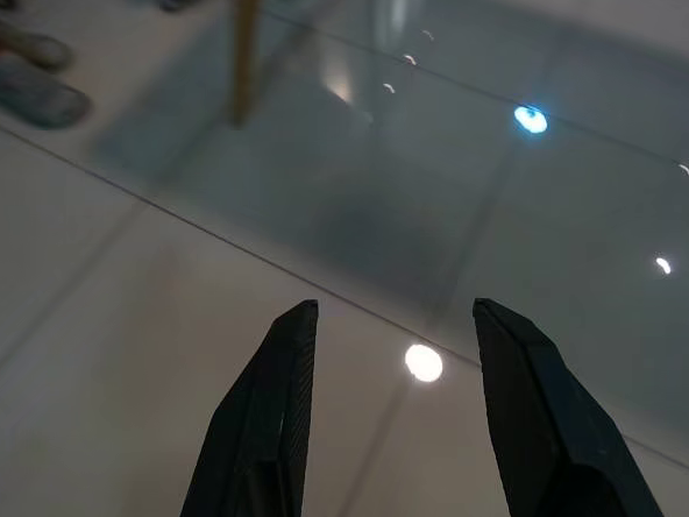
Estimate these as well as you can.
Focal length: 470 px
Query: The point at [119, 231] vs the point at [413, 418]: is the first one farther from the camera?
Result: Yes.
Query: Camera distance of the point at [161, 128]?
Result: 93.9 centimetres.
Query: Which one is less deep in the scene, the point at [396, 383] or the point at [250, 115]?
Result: The point at [396, 383].
